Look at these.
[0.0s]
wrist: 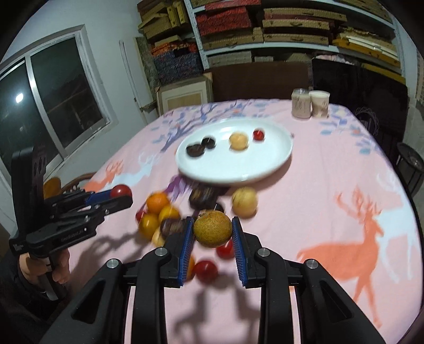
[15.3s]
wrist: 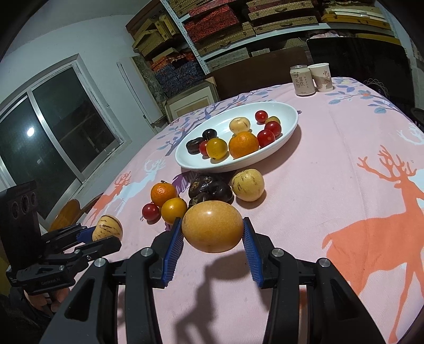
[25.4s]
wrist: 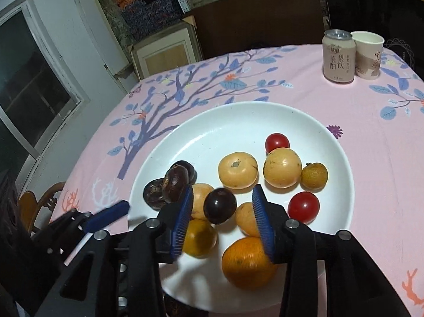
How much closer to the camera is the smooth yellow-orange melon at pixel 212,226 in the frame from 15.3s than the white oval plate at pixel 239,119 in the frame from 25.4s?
15.7cm
